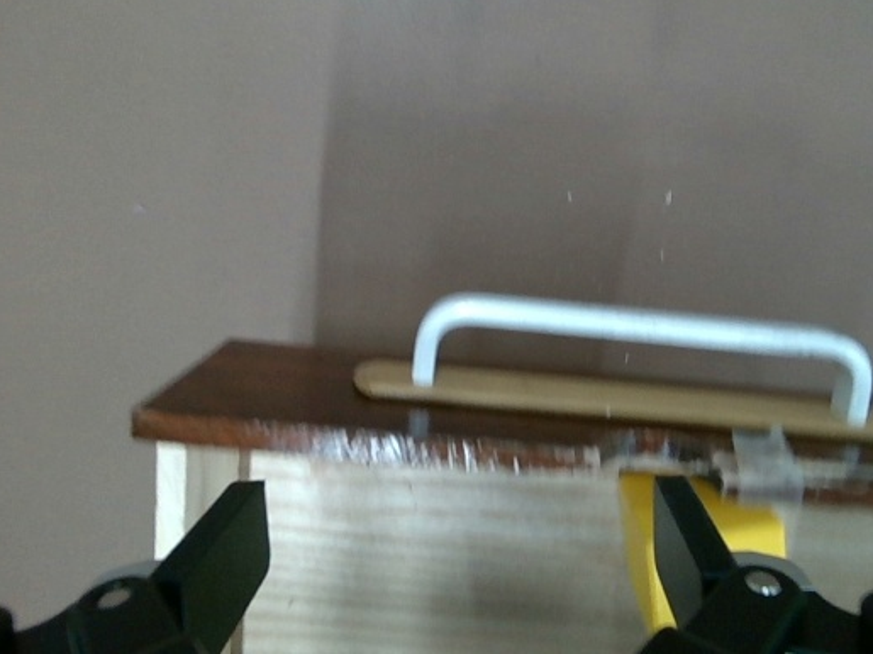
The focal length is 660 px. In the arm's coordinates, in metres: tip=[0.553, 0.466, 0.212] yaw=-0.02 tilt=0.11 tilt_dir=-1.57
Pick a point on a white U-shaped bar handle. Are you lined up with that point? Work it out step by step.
White U-shaped bar handle: pixel (460, 310)
Spot straight below the gripper: (467, 415)
Gap right in the image ≈ -0.003 m
Gap up in the image ≈ 0.025 m
Image right, in the arm's axes = (cos(yaw), sin(yaw)) = (cos(-0.02), sin(-0.02)) = (1.000, -0.020)
Image up, in the arm's axes = (-sin(yaw), cos(yaw)) = (0.020, 1.000)
Move = gap right × image right + gap up × image up = -0.003 × (1.000, -0.020) + 0.025 × (0.020, 1.000) = (-0.003, 0.025) m
New position = tip + move = (0.553, 0.466) + (-0.003, 0.025) = (0.550, 0.491) m
Length of the move = √((-0.003)² + 0.025²) = 0.025 m
Lined up (within 0.02 m)? 0.025 ≥ 0.02, so no
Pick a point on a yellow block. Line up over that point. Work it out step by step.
Yellow block: pixel (746, 527)
Spot straight below the gripper: (467, 415)
Gap right in the image ≈ 0.094 m
Gap up in the image ≈ -0.050 m
Image right, in the arm's axes = (cos(yaw), sin(yaw)) = (cos(-0.02), sin(-0.02)) = (1.000, -0.020)
Image up, in the arm's axes = (-sin(yaw), cos(yaw)) = (0.020, 1.000)
Move = gap right × image right + gap up × image up = 0.094 × (1.000, -0.020) + (-0.050) × (0.020, 1.000) = (0.093, -0.052) m
New position = tip + move = (0.553, 0.466) + (0.093, -0.052) = (0.646, 0.414) m
Length of the move = √(0.093² + (-0.052)²) = 0.107 m
Already lined up (within 0.02 m)? 0.107 ≥ 0.02, so no
